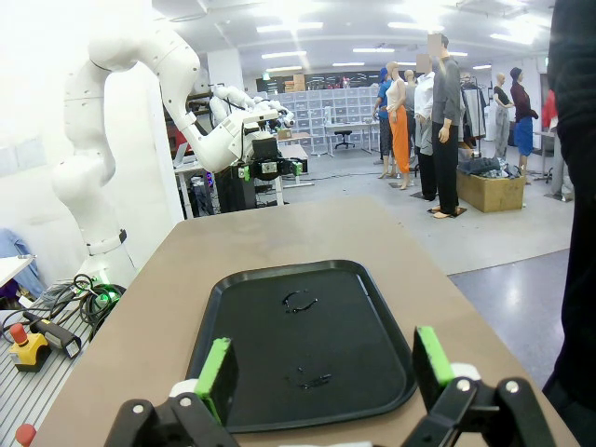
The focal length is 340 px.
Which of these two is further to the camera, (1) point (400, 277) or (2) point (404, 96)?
(2) point (404, 96)

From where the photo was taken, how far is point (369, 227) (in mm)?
731

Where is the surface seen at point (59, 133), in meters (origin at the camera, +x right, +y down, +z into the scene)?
(-1.433, -0.621, 1.686)

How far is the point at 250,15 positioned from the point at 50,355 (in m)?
4.840

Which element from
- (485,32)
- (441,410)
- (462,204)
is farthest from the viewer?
(485,32)

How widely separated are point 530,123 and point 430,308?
15.508 ft

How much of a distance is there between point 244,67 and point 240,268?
18.623 feet

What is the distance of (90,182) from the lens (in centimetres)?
70.5

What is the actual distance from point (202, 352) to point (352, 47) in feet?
19.986

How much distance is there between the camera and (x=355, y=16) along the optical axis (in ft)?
14.040

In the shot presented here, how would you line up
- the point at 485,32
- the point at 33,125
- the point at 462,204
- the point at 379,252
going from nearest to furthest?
the point at 379,252
the point at 33,125
the point at 462,204
the point at 485,32

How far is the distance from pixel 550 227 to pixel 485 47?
432.1cm

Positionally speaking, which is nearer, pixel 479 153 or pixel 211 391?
pixel 211 391

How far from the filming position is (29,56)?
145.2 cm

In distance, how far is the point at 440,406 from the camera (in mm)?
82

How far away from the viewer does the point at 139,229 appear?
1.911 metres

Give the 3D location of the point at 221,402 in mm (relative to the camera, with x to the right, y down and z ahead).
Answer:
(-26, 63, 114)

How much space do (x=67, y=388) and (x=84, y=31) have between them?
199.4 cm

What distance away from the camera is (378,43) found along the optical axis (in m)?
5.289

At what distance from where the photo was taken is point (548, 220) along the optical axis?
2715 millimetres

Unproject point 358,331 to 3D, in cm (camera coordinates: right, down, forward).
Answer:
(8.4, 12.2, 41.2)

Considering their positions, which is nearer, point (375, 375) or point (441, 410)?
point (441, 410)

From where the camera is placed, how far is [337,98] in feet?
18.550
